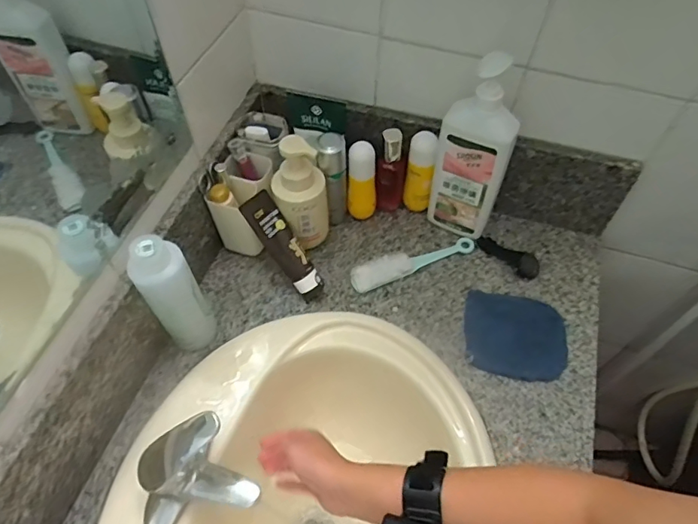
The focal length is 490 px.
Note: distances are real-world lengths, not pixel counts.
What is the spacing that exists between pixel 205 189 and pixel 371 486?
0.44 meters

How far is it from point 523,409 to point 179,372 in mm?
466

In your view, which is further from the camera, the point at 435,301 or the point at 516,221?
the point at 516,221

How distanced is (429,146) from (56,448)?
59.1 centimetres

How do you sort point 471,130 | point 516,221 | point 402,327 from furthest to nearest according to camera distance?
point 516,221
point 402,327
point 471,130

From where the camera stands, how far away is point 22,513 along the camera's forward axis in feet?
1.66

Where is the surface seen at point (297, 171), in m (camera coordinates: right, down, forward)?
(-0.070, -0.124, 0.673)

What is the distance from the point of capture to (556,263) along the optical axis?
0.76 meters

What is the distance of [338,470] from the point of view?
48.1cm

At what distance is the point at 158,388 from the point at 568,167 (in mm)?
649

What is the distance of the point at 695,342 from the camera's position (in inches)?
40.04

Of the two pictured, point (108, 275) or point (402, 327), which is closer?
point (108, 275)

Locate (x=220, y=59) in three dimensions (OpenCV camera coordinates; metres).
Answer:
(-0.197, -0.309, 0.756)

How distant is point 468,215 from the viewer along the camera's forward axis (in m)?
0.75

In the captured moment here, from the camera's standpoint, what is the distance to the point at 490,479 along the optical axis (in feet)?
1.37

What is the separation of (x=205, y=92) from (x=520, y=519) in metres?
0.73

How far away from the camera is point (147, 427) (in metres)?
0.63

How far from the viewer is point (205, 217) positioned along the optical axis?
2.334 feet

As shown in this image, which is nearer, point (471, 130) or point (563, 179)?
point (471, 130)

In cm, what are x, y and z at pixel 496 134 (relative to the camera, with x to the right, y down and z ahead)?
(18.8, -16.2, 61.8)

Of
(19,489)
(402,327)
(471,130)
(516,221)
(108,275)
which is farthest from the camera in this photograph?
(516,221)

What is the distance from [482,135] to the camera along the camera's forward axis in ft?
2.06

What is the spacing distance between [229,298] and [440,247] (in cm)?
33.9
